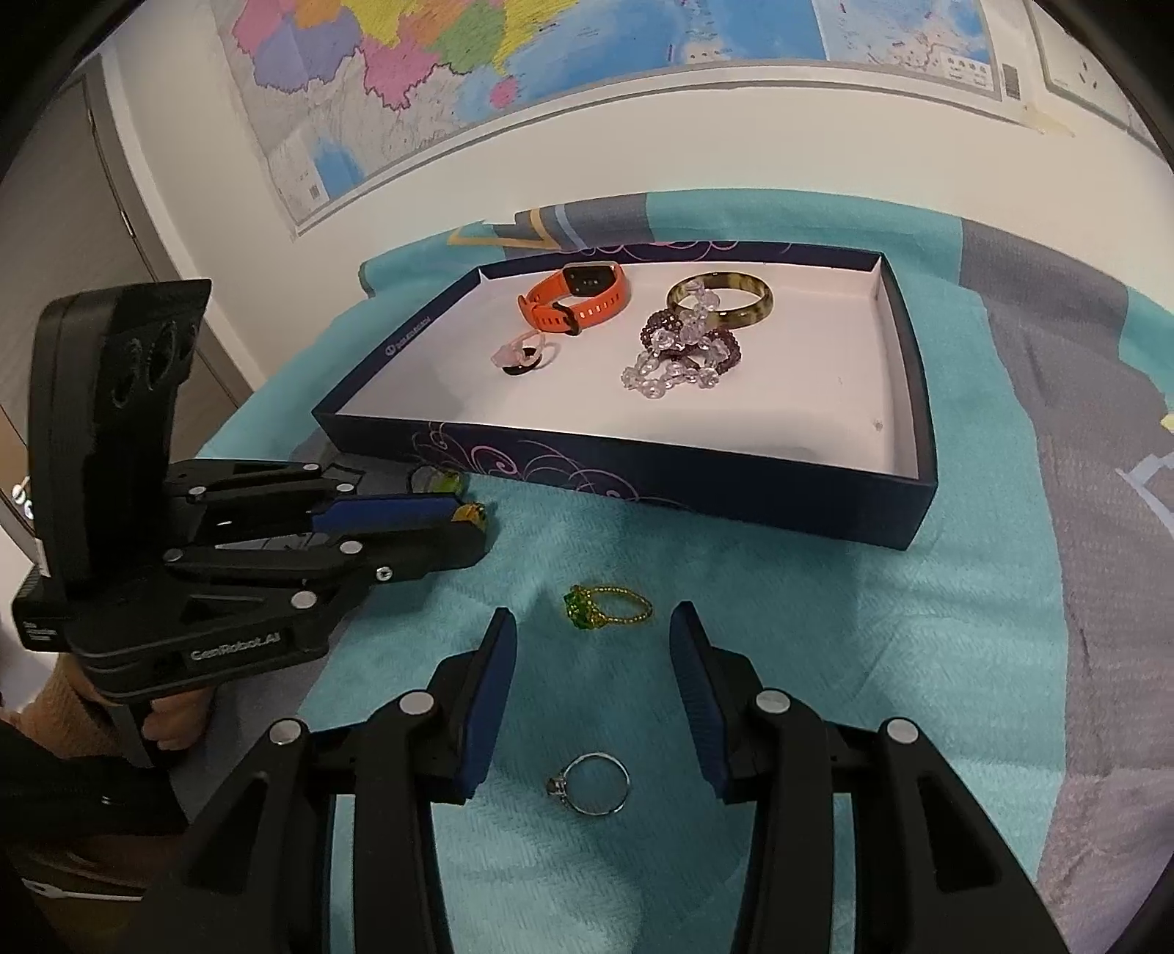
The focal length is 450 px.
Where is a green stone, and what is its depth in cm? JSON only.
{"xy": [606, 613], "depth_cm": 13.7}
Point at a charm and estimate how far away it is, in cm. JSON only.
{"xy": [470, 512], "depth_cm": 16.8}
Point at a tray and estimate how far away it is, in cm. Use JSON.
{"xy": [661, 478], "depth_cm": 14.3}
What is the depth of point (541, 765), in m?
0.111
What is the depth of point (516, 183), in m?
0.360
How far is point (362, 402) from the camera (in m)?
0.250
